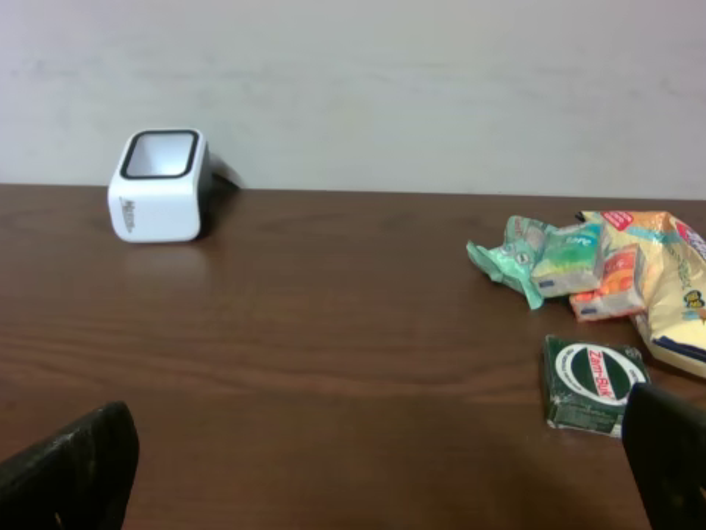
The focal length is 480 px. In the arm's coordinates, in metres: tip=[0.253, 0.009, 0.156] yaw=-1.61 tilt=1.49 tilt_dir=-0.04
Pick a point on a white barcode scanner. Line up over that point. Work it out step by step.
White barcode scanner: at (162, 178)
Spot straight below the gripper: below the image
Error right in the image ~ -0.211 m
Error up in the image ~ 0.388 m
Image right, in the arm's axes = (cos(yaw), sin(yaw)) = (cos(-1.61), sin(-1.61)) = (-0.039, -0.999)
Image up, in the arm's axes = (-sin(yaw), cos(yaw)) = (0.999, -0.039)
Move = error right * image right + error up * image up = -0.211 * (-0.039, -0.999) + 0.388 * (0.999, -0.039) = (0.396, 0.196) m
Goal = tip + move = (0.253, 0.009) + (0.396, 0.196) = (0.649, 0.205) m
Distance to move = sqrt(0.396**2 + 0.196**2) = 0.442 m
Lined up before moving (within 0.02 m)? 0.442 >= 0.02, so no
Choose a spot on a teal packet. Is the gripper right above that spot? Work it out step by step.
Teal packet: at (506, 262)
Spot straight below the gripper: below the image
Error right in the image ~ 0.119 m
Error up in the image ~ 0.306 m
Image right, in the arm's axes = (cos(yaw), sin(yaw)) = (cos(-1.61), sin(-1.61)) = (-0.039, -0.999)
Image up, in the arm's axes = (-sin(yaw), cos(yaw)) = (0.999, -0.039)
Move = error right * image right + error up * image up = 0.119 * (-0.039, -0.999) + 0.306 * (0.999, -0.039) = (0.301, -0.131) m
Goal = tip + move = (0.253, 0.009) + (0.301, -0.131) = (0.554, -0.122) m
Distance to move = sqrt(0.301**2 + (-0.131)**2) = 0.328 m
Lined up (within 0.02 m)? 0.328 >= 0.02, so no
